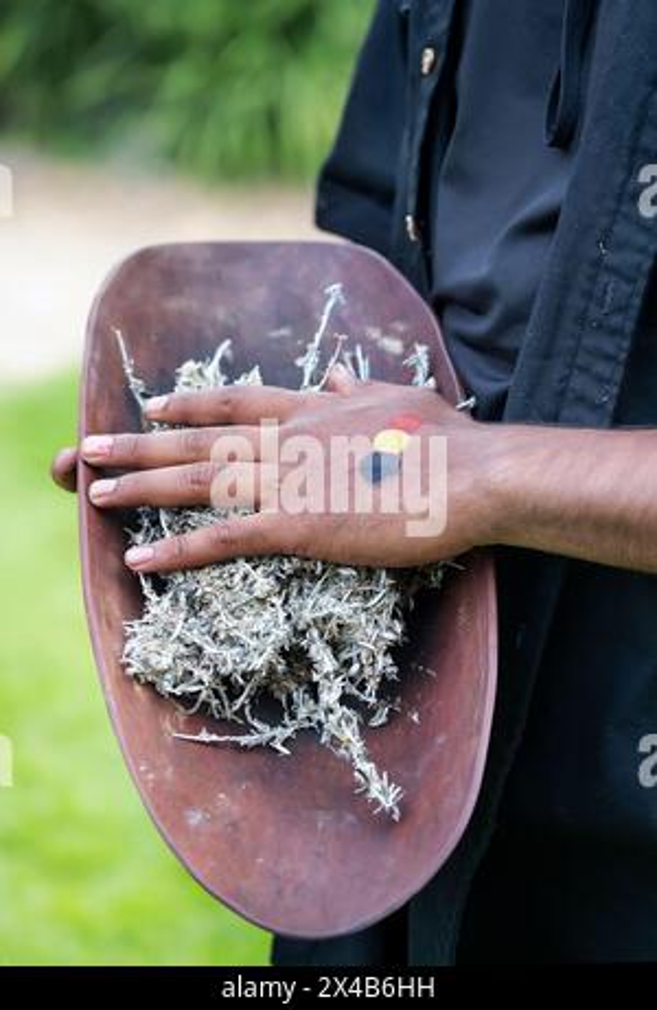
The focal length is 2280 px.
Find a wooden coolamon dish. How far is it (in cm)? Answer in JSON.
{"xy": [454, 632], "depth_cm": 114.0}
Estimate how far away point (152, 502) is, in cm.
114.3
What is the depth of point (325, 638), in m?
1.138
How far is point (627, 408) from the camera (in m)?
1.143
